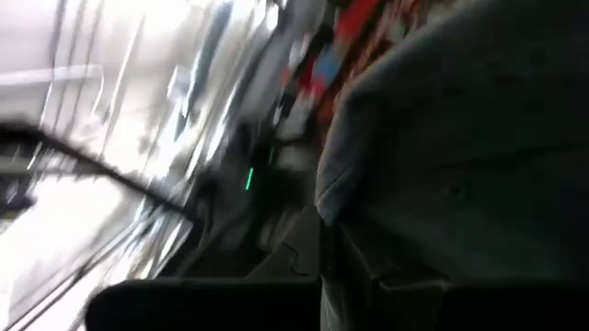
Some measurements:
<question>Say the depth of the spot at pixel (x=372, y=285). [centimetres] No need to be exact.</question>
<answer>Close to 6 cm.</answer>
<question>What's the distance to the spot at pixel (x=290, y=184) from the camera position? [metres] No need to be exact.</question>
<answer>Close to 0.30 m.</answer>
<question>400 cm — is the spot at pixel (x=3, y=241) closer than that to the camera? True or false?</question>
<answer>true</answer>
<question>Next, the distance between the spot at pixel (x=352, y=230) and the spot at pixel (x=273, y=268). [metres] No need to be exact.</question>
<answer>My estimate is 0.03 m.</answer>
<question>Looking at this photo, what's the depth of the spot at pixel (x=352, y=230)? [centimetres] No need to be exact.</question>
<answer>The spot at pixel (x=352, y=230) sits about 8 cm away.</answer>
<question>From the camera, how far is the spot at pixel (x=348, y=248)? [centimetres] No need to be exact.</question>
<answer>The spot at pixel (x=348, y=248) sits about 8 cm away.</answer>
